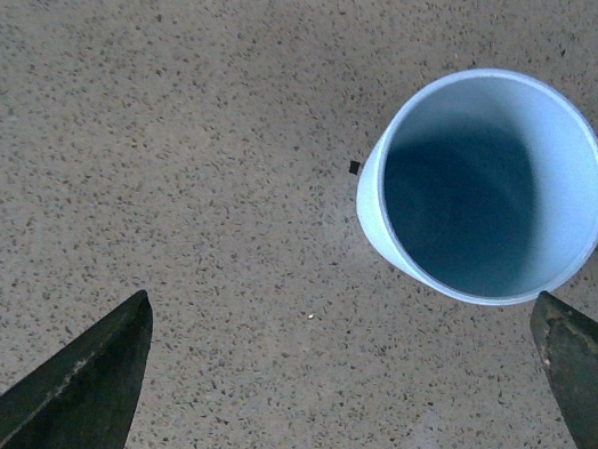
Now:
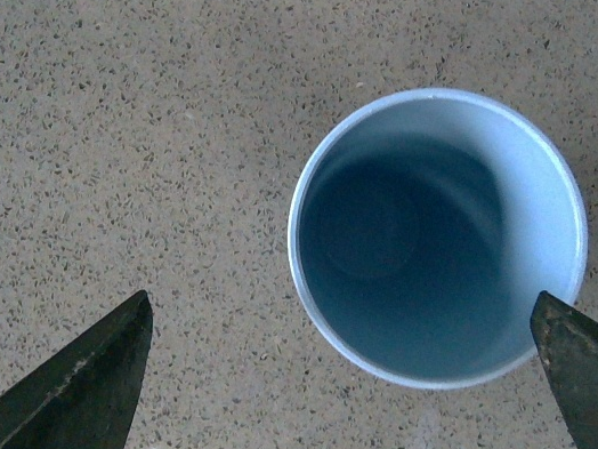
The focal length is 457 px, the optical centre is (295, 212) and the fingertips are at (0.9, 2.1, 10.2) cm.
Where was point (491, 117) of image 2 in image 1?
[535, 95]
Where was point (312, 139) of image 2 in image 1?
[359, 126]
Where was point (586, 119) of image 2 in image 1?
[596, 118]
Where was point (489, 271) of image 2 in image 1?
[516, 245]
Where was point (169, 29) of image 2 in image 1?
[237, 26]
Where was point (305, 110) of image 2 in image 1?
[353, 101]
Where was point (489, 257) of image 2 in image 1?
[517, 232]
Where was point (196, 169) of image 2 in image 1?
[257, 148]
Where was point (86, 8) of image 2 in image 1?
[165, 5]
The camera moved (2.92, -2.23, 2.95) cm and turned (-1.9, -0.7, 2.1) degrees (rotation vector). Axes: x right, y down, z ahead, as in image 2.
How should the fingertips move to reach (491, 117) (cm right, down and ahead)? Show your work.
Same point in image 1: (535, 95)
Lens distortion: small
Corrected for the turn = (535, 95) rotated by (1.9, 0.7, -2.1) degrees = (540, 69)
Parallax in x = 540 - 491 = 49 px
Pixels from centre = 540 - 295 = 245 px
Depth = (focal length * move right - pixels from centre * move ahead) / parallax = (457 * 2.92 - 245 * 2.95) / 49 = (1334.44 - 722.75) / 49 = 611.69 / 49 = 12.5 cm
Right of the camera = (x - centre x) * depth / focal length = (491 - 295) * 12.5 / 457 = 5.4 cm
Down from the camera = (y - centre y) * depth / focal length = (117 - 212) * 12.5 / 457 = -2.6 cm
From the fingertips = (right, down, depth) - fingertips = (5.4, -2.6, 12.5) - (0.9, 2.1, 10.2) = (4.5, -4.7, 2.3) cm
Between the fingers? no
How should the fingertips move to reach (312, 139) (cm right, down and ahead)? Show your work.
Same point in image 1: (359, 126)
Lens distortion: small
Corrected for the turn = (359, 126) rotated by (1.9, 0.7, -2.1) degrees = (362, 108)
Parallax in x = 362 - 312 = 50 px
Pixels from centre = 362 - 295 = 67 px
Depth = (focal length * move right - pixels from centre * move ahead) / parallax = (457 * 2.92 - 67 * 2.95) / 50 = (1334.44 - 197.65) / 50 = 1136.79 / 50 = 22.7 cm
Right of the camera = (x - centre x) * depth / focal length = (312 - 295) * 22.7 / 457 = 0.8 cm
Down from the camera = (y - centre y) * depth / focal length = (139 - 212) * 22.7 / 457 = -3.6 cm
From the fingertips = (right, down, depth) - fingertips = (0.8, -3.6, 22.7) - (0.9, 2.1, 10.2) = (-0.1, -5.7, 12.5) cm
Between the fingers? no
